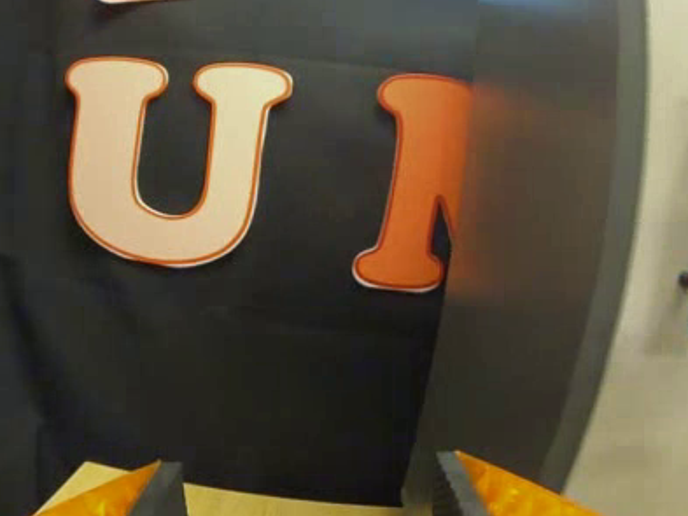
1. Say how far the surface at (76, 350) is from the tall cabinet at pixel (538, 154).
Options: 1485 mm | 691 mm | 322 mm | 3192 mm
691 mm
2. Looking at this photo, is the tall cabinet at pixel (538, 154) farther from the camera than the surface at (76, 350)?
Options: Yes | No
No
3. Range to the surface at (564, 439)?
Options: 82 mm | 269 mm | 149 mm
269 mm
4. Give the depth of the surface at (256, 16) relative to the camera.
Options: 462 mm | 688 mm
688 mm
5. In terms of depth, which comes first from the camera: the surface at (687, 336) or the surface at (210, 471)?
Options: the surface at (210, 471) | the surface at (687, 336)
the surface at (687, 336)
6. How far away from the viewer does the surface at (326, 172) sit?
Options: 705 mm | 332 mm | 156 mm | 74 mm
705 mm
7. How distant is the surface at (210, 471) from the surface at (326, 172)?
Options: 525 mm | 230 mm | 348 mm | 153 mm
525 mm
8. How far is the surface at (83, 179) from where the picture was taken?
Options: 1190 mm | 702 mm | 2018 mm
702 mm
